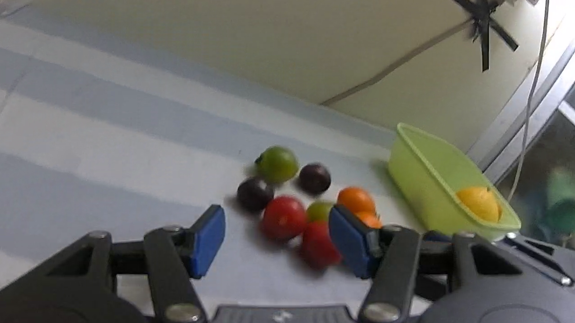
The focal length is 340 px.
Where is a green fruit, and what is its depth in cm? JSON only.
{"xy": [277, 165], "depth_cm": 25.3}
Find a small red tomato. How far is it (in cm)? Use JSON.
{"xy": [282, 222], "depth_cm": 20.1}
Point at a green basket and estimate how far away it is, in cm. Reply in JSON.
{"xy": [428, 169], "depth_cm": 32.1}
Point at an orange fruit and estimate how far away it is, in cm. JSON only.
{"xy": [353, 198], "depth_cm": 26.4}
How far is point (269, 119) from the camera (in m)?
0.359
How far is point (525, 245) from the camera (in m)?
0.183
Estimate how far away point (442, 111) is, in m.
0.589
